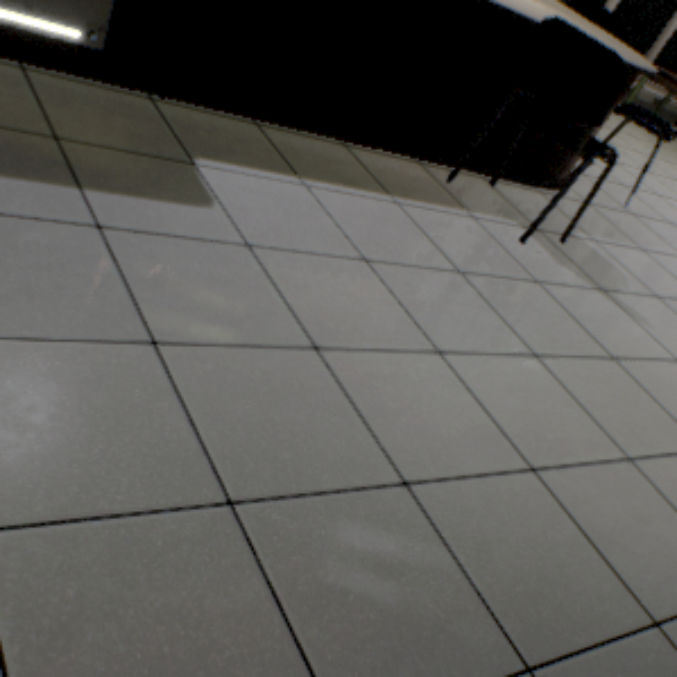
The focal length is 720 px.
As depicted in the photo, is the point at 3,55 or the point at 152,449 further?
the point at 3,55

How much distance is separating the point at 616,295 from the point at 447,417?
1.93m

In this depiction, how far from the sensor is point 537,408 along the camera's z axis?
7.85ft

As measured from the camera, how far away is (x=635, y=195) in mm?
5720

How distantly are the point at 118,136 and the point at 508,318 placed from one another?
5.17ft

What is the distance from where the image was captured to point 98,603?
3.74 ft

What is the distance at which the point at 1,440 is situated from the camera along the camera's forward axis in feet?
4.30

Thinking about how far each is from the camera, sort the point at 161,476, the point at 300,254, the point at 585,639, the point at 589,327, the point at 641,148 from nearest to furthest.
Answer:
the point at 161,476, the point at 585,639, the point at 300,254, the point at 589,327, the point at 641,148

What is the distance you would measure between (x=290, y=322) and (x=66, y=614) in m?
1.17

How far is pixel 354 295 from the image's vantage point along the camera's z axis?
2.44 meters

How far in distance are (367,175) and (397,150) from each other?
453 millimetres

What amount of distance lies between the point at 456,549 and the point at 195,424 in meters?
0.67

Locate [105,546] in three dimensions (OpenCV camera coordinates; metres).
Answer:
(-0.42, 0.38, 1.23)

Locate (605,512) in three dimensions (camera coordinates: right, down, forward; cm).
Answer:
(75, 51, 209)

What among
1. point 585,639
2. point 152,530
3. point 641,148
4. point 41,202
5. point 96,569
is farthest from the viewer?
point 641,148

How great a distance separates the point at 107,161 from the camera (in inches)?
94.0

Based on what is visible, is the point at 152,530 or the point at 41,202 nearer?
the point at 152,530

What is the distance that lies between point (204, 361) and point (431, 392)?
72 cm

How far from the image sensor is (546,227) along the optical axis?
4.05 m

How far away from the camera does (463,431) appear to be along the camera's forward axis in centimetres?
208

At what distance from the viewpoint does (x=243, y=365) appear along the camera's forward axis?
6.07 ft

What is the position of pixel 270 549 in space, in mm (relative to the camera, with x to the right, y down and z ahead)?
(-139, 426, 1406)

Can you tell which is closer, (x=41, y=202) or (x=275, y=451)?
(x=275, y=451)
